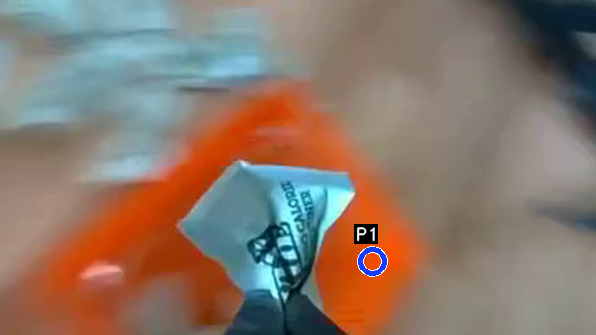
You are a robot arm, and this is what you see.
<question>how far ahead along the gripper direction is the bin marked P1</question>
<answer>16 cm forward.</answer>
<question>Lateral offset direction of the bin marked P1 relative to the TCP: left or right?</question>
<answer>It's right for the bin marked P1.</answer>
